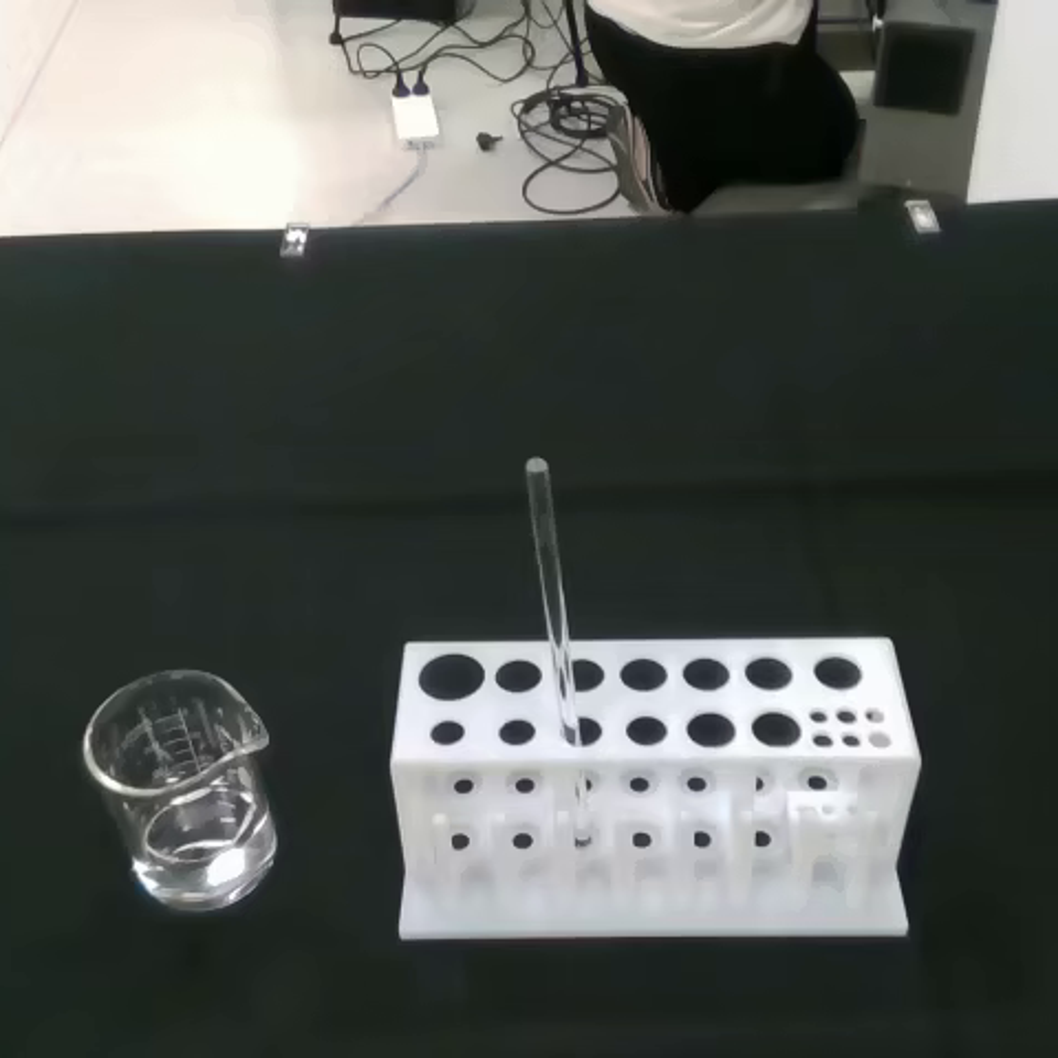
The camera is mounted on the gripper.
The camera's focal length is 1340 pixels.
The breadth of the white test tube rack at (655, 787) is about 13.3cm.
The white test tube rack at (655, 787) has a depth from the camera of 59.2cm.
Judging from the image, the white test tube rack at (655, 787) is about 22.7cm long.
